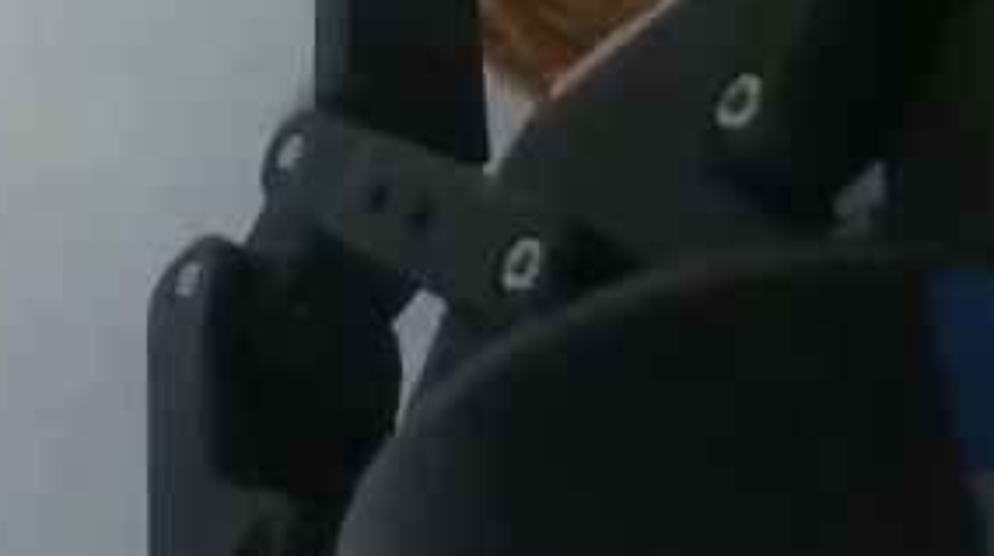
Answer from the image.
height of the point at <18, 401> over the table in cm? 0.0
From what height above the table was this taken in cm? 38.7
